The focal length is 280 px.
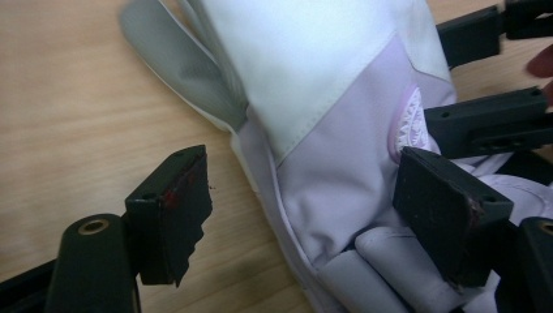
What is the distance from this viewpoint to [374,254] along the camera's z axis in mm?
79

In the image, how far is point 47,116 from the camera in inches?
5.18

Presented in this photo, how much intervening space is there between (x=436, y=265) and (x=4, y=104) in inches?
7.25

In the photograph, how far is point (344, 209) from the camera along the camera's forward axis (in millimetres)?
84

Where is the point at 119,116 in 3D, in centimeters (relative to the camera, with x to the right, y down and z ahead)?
(-7.7, -2.0, 13.8)

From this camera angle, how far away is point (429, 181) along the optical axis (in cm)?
7.3

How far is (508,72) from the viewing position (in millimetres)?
205

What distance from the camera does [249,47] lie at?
0.07 metres

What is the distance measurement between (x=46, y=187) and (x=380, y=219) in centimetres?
13.1

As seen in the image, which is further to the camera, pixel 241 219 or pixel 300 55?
pixel 241 219

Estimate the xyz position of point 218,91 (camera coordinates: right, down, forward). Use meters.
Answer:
(-0.024, -0.027, 0.116)

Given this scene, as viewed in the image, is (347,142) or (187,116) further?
(187,116)

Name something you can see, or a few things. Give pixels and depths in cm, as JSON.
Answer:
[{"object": "glove", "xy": [326, 131], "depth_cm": 7.7}]

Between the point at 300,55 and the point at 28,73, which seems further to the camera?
the point at 28,73

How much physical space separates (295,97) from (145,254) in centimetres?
5.3

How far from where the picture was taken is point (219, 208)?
124 millimetres

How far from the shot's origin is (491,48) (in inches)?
5.80

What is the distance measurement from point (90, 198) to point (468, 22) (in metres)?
0.20
